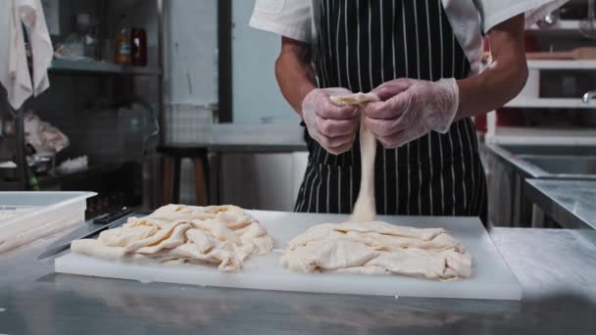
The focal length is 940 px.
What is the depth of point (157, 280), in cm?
120.7
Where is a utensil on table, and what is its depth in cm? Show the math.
Position in the image: (89, 230)
Edges: (37, 257), (131, 209)
Span in the image = sqrt((131 - 37)**2 + (257 - 209)**2) = 106 px
Real span ~ 16.2 cm
Depth = focal length * real span / span in the image = 940 * 16.2 / 106 = 143.7 cm
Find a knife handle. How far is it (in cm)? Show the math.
Position in the image: (112, 216)
Edges: (93, 222), (132, 210)
Span in the image = sqrt((132 - 93)**2 + (222 - 210)**2) = 41 px
Real span ~ 6.4 cm
Depth = focal length * real span / span in the image = 940 * 6.4 / 41 = 146.7 cm
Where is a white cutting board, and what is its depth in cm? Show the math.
Position in the image: (290, 281)
Edges: (55, 265), (506, 265)
Span in the image = 506 - 55 = 451 px
Real span ~ 57.5 cm
Depth = focal length * real span / span in the image = 940 * 57.5 / 451 = 119.8 cm
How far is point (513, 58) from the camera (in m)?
1.544
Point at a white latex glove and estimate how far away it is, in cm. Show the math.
Position in the image: (412, 110)
Edges: (367, 123), (459, 94)
Span in the image = sqrt((459 - 367)**2 + (123 - 94)**2) = 96 px
Real span ~ 14.1 cm
Depth = focal length * real span / span in the image = 940 * 14.1 / 96 = 138.1 cm
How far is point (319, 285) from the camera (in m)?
1.173
